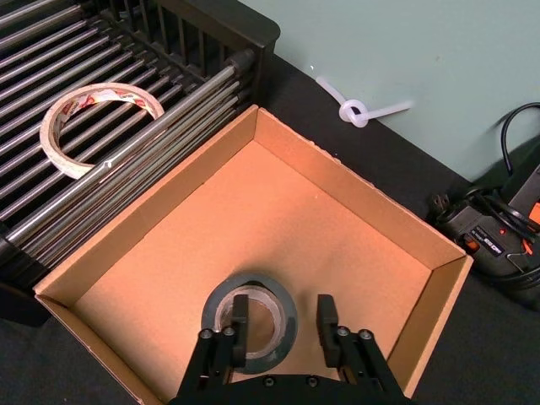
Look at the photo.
I need to know which is nearer the camera, the spot at column 71, row 196 or the spot at column 508, row 340.
Answer:
The spot at column 71, row 196
More than 6 inches between the camera and the spot at column 460, row 298? Answer yes or no.
Answer:
Yes
Is it the case that the spot at column 227, row 106 lies farther from the camera than the spot at column 345, row 110? Answer yes or no.
Answer:
No
distance from camera to the spot at column 291, row 18?
Answer:
12.6 inches
Find the distance between the spot at column 283, row 93 and the camera.
Answer:
13.3 inches
